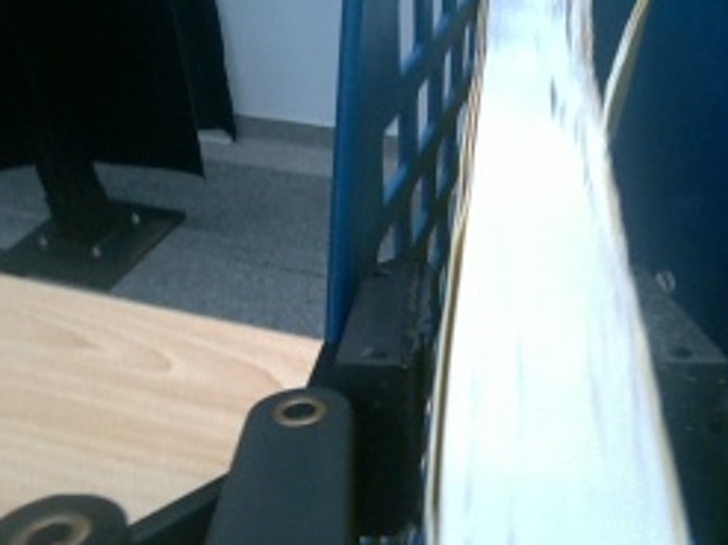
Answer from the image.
Camera-to-pixel (723,331) range?
Answer: 18 centimeters.
am i right that pixel (54,175) is further from camera than pixel (216,25)
(yes/no)
Answer: No.
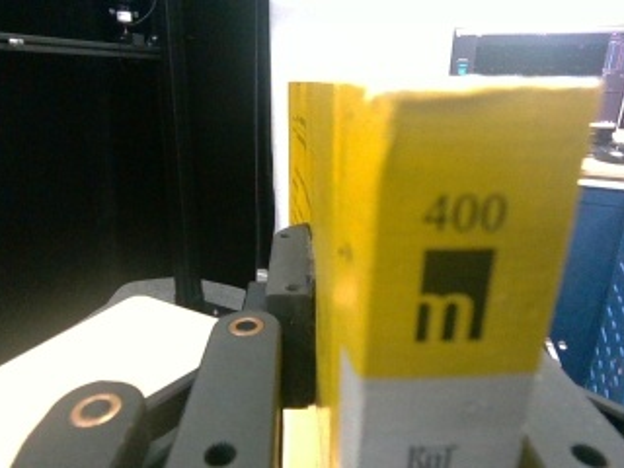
Camera-to-pixel (166,174) range?
Answer: 160 centimeters.
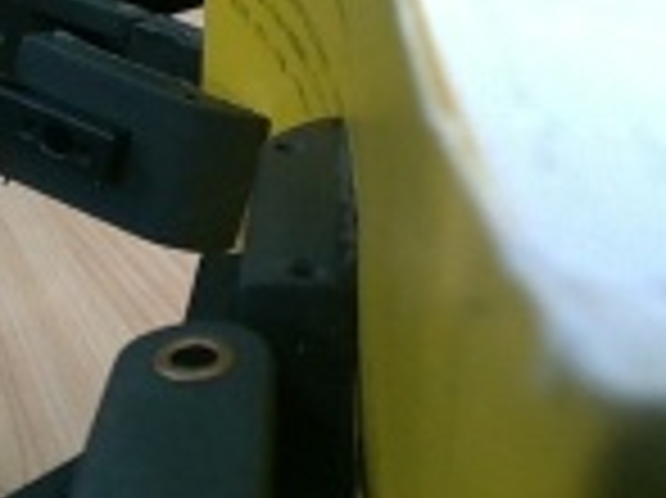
Camera-to-pixel (292,355) range?
Answer: 8 centimeters.
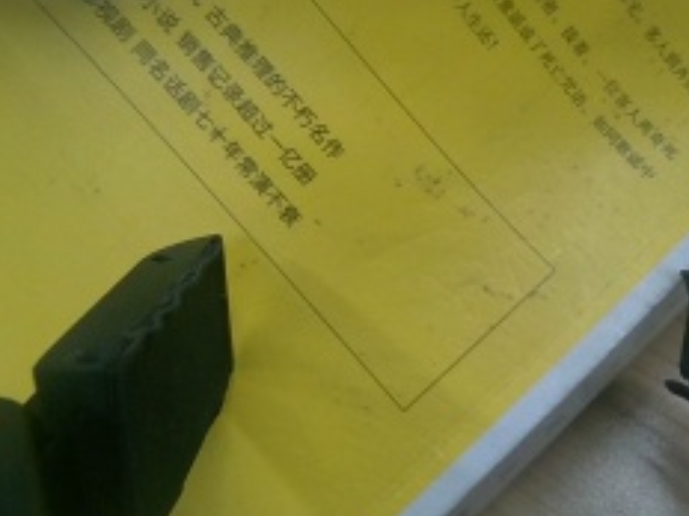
Camera-to-pixel (280,366) range?
Answer: 9 centimeters.
